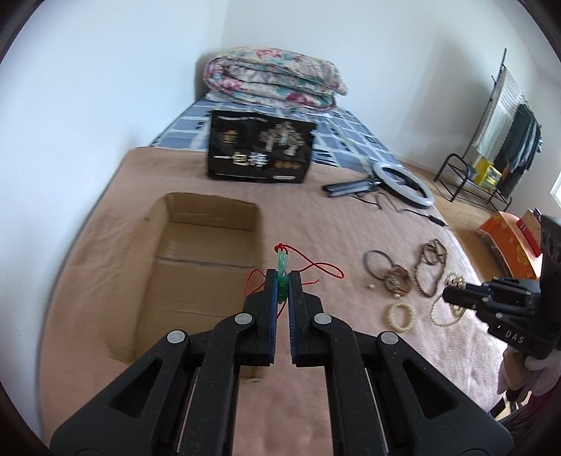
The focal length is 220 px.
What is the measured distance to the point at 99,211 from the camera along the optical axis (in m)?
0.319

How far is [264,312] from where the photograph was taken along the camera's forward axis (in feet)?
0.278

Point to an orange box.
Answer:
[508,241]

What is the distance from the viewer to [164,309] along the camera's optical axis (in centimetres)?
24.0

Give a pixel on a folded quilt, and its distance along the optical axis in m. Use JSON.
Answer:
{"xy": [274, 82], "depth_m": 0.931}

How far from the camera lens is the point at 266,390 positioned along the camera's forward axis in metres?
0.203

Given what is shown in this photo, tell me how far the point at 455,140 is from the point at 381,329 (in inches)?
93.54

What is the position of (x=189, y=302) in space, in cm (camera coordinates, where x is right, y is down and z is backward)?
(-12.4, 10.9, -25.9)

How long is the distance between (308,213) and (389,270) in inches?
8.05

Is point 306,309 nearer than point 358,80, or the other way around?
point 306,309

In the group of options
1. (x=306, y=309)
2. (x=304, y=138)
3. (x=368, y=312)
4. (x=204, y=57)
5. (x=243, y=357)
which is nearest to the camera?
(x=243, y=357)

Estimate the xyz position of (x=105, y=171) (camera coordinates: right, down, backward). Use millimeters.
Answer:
(-400, -114, -361)

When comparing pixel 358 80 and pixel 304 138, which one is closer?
pixel 304 138

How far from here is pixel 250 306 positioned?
89 mm

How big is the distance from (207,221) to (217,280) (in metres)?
0.111

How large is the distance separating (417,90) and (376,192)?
1547 mm

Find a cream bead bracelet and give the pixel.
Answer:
(401, 315)

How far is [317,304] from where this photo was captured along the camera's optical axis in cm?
9.2

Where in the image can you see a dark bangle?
[377,261]

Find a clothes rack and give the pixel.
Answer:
[505, 140]

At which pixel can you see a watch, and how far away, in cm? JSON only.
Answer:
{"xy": [398, 284], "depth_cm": 35.5}

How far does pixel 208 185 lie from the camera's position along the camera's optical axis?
0.448 meters

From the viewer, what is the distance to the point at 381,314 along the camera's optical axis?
0.308m
